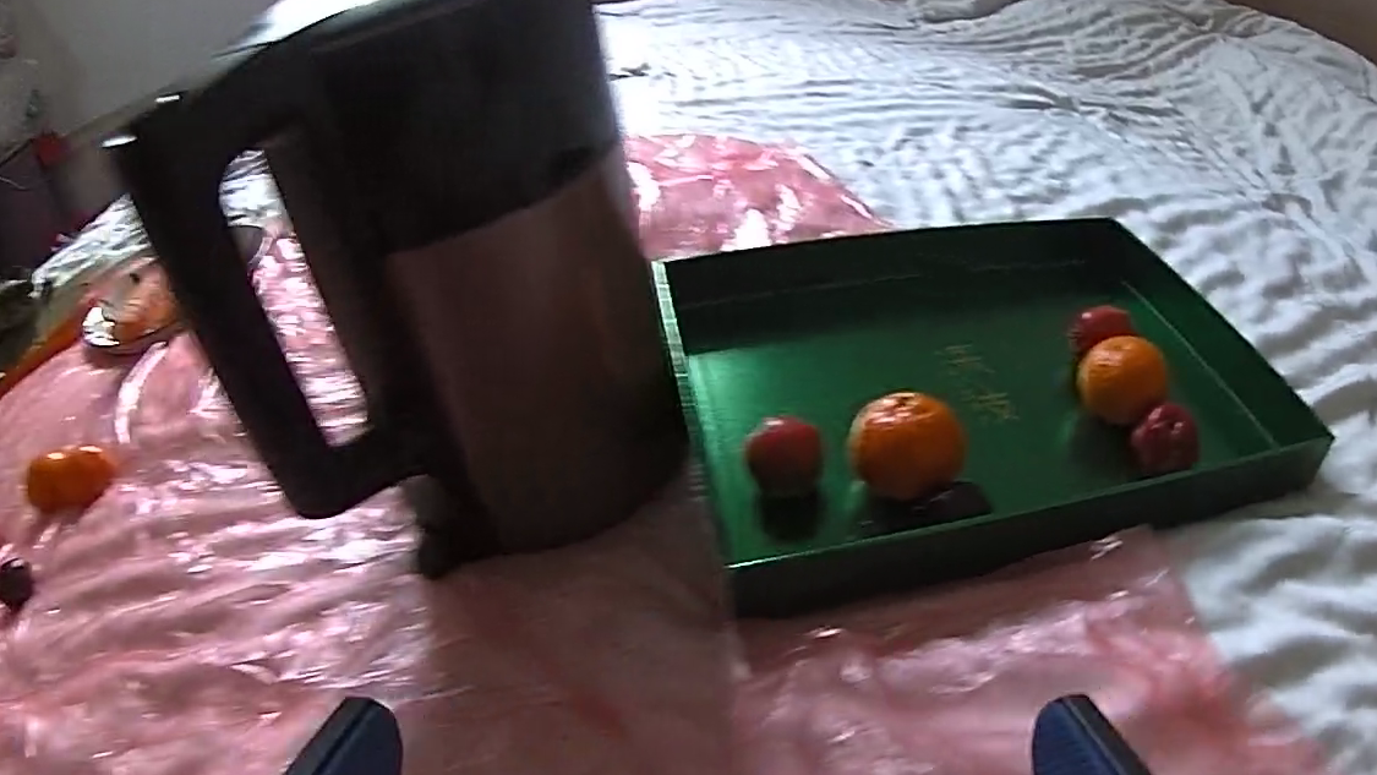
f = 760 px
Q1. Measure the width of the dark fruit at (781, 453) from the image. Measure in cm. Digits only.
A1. 3.2

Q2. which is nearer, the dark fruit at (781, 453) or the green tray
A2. dark fruit

